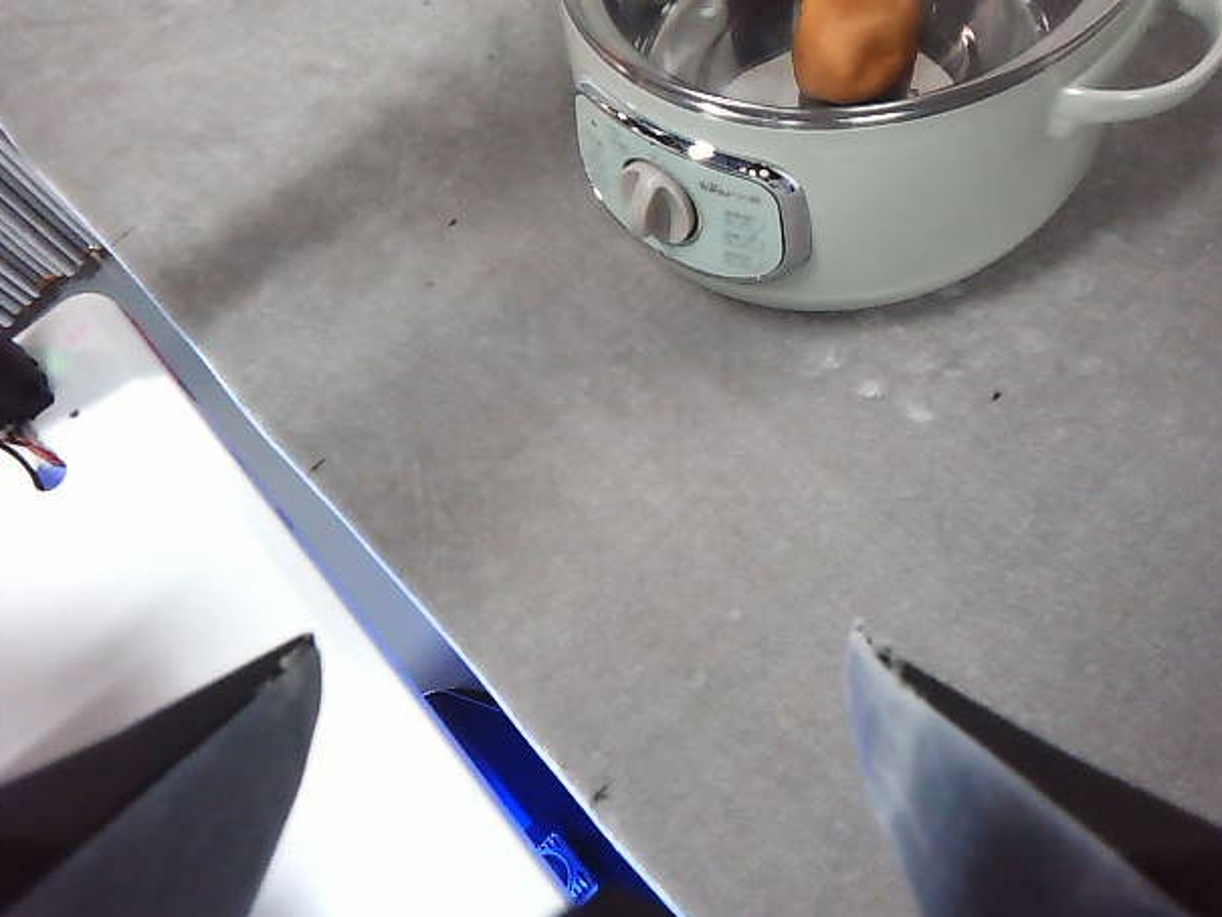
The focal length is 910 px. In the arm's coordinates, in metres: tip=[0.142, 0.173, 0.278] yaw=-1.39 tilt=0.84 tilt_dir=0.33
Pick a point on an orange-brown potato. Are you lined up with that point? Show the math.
Orange-brown potato: pixel (855, 45)
Going straight down, the gripper lands at: (706, 855)
Gap right in the image ≈ 0.081 m
Gap up in the image ≈ 0.310 m
Image right, in the arm's axes = (cos(yaw), sin(yaw)) = (cos(-1.39), sin(-1.39)) = (0.180, -0.984)
Image up, in the arm's axes = (-sin(yaw), cos(yaw)) = (0.984, 0.180)
Move = gap right × image right + gap up × image up = 0.081 × (0.180, -0.984) + 0.310 × (0.984, 0.180) = (0.320, -0.024) m
Goal = tip + move = (0.142, 0.173) + (0.320, -0.024) = (0.462, 0.149) m
Distance to move = √(0.320² + (-0.024)²) = 0.321 m
Lined up (within 0.02 m)? 0.321 ≥ 0.02, so no
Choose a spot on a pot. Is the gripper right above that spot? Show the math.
Pot: pixel (792, 202)
Going straight down, the gripper lands at: (706, 855)
Gap right in the image ≈ 0.047 m
Gap up in the image ≈ 0.226 m
Image right, in the arm's axes = (cos(yaw), sin(yaw)) = (cos(-1.39), sin(-1.39)) = (0.180, -0.984)
Image up, in the arm's axes = (-sin(yaw), cos(yaw)) = (0.984, 0.180)
Move = gap right × image right + gap up × image up = 0.047 × (0.180, -0.984) + 0.226 × (0.984, 0.180) = (0.231, -0.006) m
Goal = tip + move = (0.142, 0.173) + (0.231, -0.006) = (0.373, 0.167) m
Distance to move = √(0.231² + (-0.006)²) = 0.231 m
Lined up (within 0.02 m)? 0.231 ≥ 0.02, so no
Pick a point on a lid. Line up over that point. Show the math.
Lid: pixel (707, 55)
Going straight down, the gripper lands at: (706, 855)
Gap right in the image ≈ 0.019 m
Gap up in the image ≈ 0.381 m
Image right, in the arm's axes = (cos(yaw), sin(yaw)) = (cos(-1.39), sin(-1.39)) = (0.180, -0.984)
Image up, in the arm's axes = (-sin(yaw), cos(yaw)) = (0.984, 0.180)
Move = gap right × image right + gap up × image up = 0.019 × (0.180, -0.984) + 0.381 × (0.984, 0.180) = (0.378, 0.050) m
Goal = tip + move = (0.142, 0.173) + (0.378, 0.050) = (0.520, 0.223) m
Distance to move = √(0.378² + 0.050²) = 0.381 m
Lined up to begin with (within 0.02 m)? 0.381 ≥ 0.02, so no
